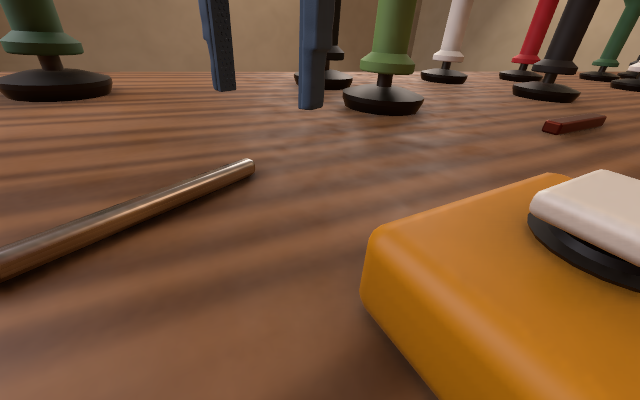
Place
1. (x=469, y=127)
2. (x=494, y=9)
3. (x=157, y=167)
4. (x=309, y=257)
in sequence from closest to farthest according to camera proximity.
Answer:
1. (x=309, y=257)
2. (x=157, y=167)
3. (x=469, y=127)
4. (x=494, y=9)

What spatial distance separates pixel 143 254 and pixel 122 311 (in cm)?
2.8

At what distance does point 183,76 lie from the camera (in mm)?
526

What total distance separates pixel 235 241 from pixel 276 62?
388.8 centimetres

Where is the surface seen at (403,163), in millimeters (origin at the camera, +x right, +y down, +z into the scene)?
(64, -28, 216)

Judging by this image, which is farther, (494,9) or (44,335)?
(494,9)

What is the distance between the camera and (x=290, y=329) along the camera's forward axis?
0.294ft

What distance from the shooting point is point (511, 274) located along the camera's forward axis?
67 mm

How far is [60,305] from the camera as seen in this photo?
9.2cm

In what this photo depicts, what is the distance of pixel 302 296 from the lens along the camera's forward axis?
0.101 meters

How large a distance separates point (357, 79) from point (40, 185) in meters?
0.596

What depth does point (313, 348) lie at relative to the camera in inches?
3.33

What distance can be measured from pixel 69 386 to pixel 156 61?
11.985ft

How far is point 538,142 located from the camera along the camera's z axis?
0.286 m

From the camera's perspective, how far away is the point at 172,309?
0.093 meters

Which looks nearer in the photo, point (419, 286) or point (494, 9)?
point (419, 286)

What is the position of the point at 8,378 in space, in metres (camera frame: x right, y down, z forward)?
(-0.081, 0.046, 0.073)

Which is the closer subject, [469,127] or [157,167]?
[157,167]

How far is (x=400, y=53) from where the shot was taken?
34.0 centimetres

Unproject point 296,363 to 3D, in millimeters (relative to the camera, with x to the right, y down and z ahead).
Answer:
(-7, 47, 80)

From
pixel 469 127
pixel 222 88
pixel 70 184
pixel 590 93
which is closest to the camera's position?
pixel 70 184

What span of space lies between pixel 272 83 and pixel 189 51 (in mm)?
3195

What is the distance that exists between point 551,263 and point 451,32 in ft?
2.379
